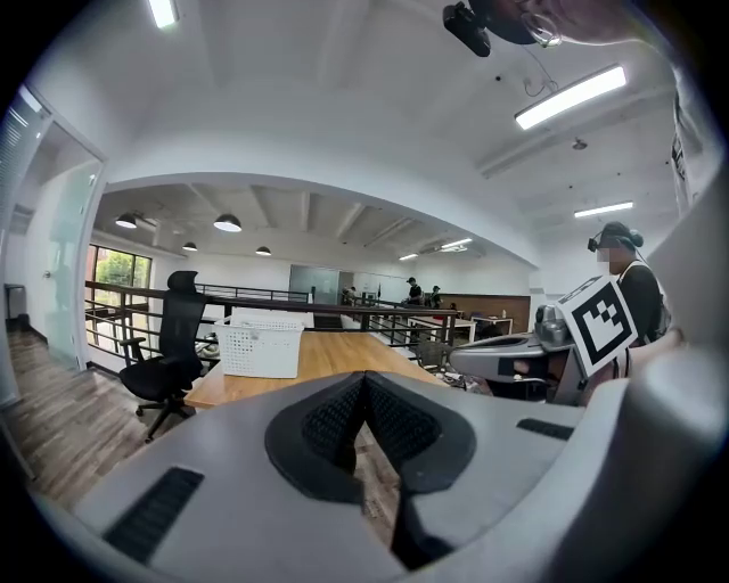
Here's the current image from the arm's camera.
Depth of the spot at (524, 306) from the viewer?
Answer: approx. 367 centimetres
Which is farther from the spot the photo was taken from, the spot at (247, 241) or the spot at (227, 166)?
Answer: the spot at (247, 241)
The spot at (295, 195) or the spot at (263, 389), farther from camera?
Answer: the spot at (295, 195)
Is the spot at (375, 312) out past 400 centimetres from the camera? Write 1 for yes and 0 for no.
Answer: 0
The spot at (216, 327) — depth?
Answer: approx. 51 centimetres
